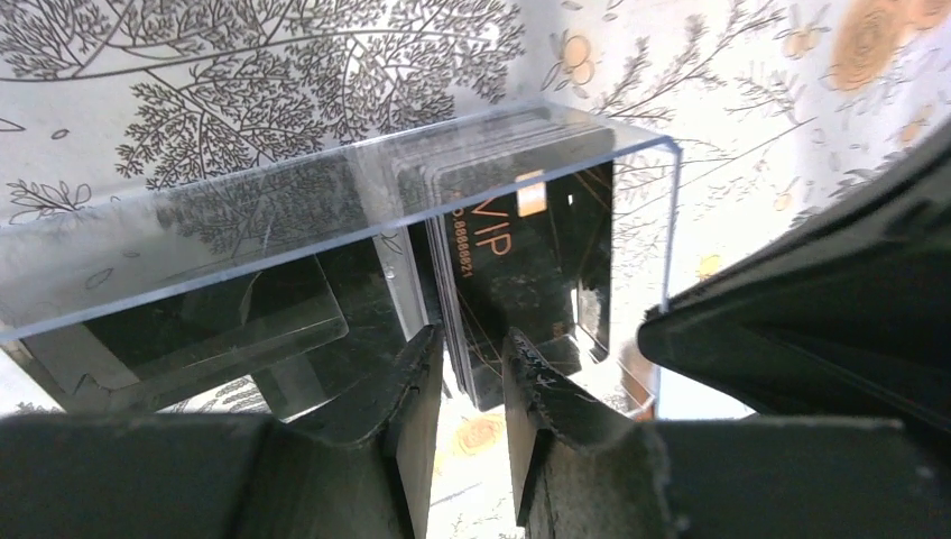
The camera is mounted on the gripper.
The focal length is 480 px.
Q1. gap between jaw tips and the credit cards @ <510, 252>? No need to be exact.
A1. 3 cm

